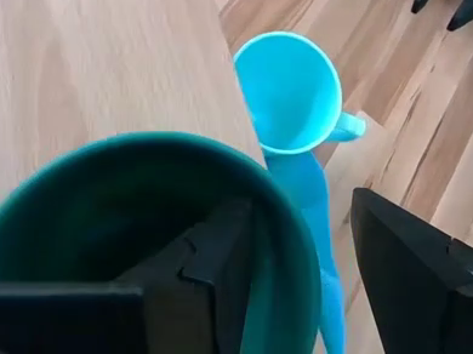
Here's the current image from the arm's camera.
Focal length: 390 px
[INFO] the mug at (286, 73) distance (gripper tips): 21 centimetres.
